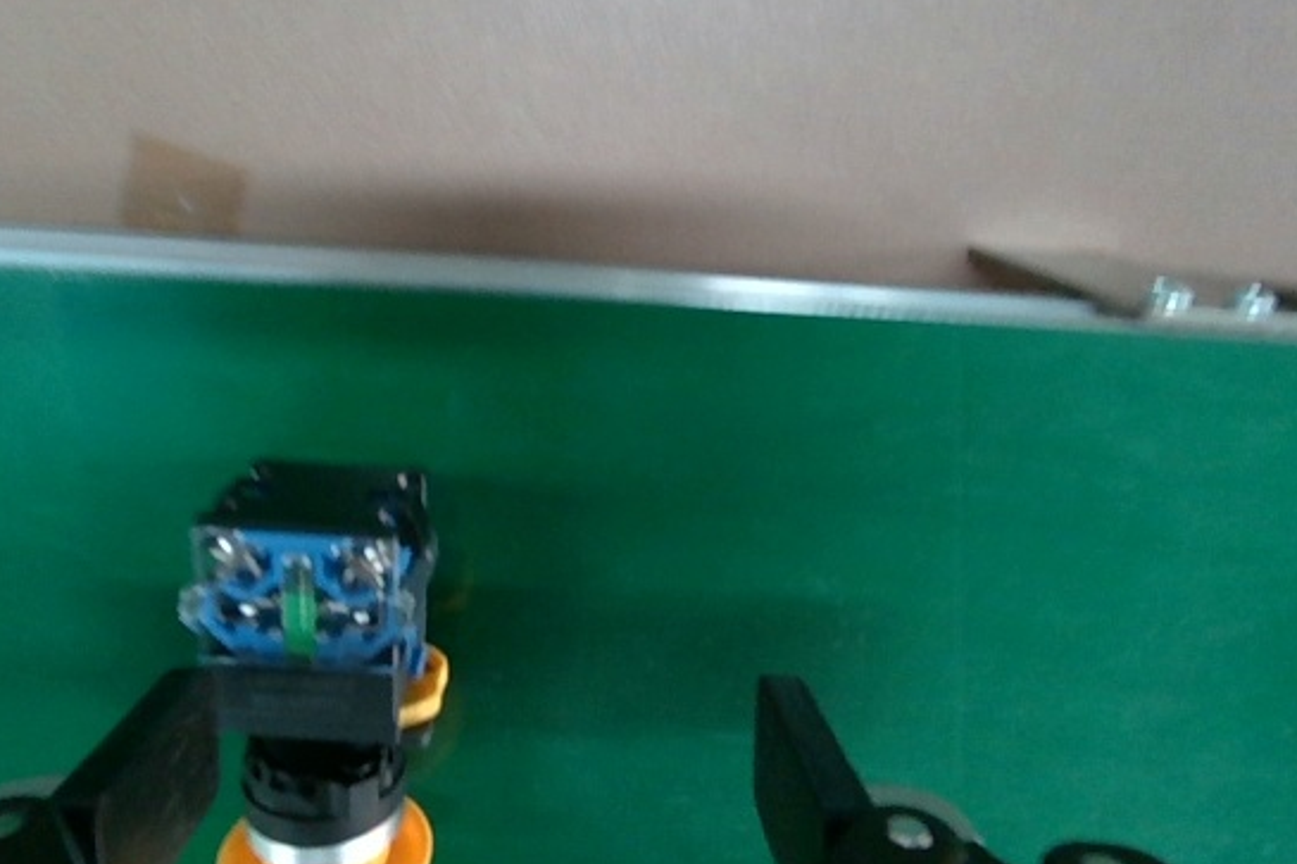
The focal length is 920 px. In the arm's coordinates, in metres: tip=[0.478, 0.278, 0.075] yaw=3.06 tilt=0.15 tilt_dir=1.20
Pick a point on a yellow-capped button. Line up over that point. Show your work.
Yellow-capped button: pixel (308, 729)
Spot straight below the gripper: (500, 662)
Gap right in the picture ≈ -0.029 m
Gap up in the picture ≈ 0.004 m
Picture right, in the arm's axes = (cos(yaw), sin(yaw)) = (cos(3.06), sin(3.06)) = (-0.997, 0.082)
Picture up, in the arm's axes = (-sin(yaw), cos(yaw)) = (-0.082, -0.997)
Move = gap right * picture right + gap up * picture up = -0.029 * (-0.997, 0.082) + 0.004 * (-0.082, -0.997) = (0.029, -0.006) m
New position = tip + move = (0.478, 0.278) + (0.029, -0.006) = (0.507, 0.272) m
Distance to move = sqrt(0.029^2 + (-0.006)^2) = 0.030 m
Lined up already (within 0.02 m)? 0.030 >= 0.02, so no
